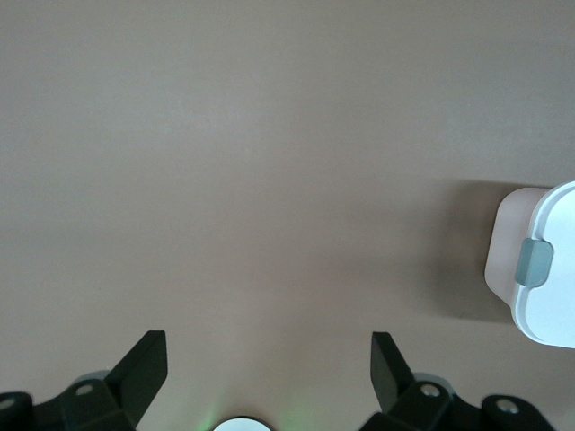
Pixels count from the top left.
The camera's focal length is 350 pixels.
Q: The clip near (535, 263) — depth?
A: 46.1 cm
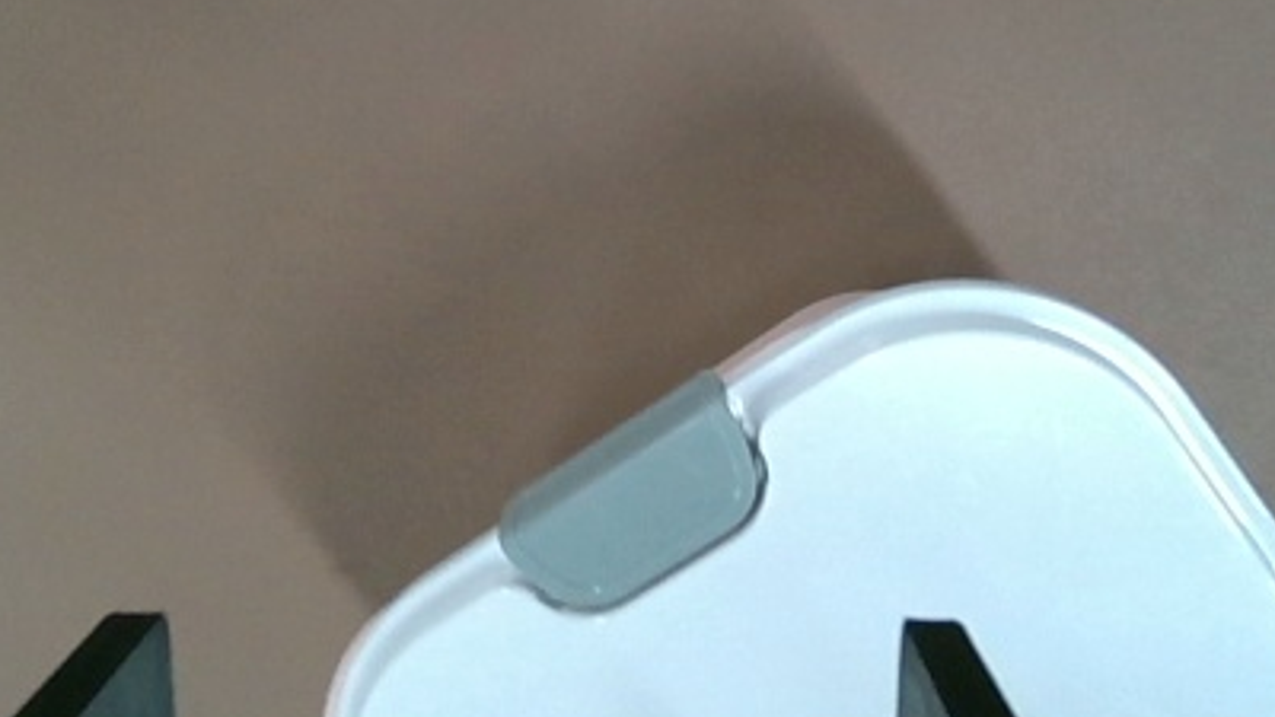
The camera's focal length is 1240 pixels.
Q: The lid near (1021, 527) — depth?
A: 28.2 cm
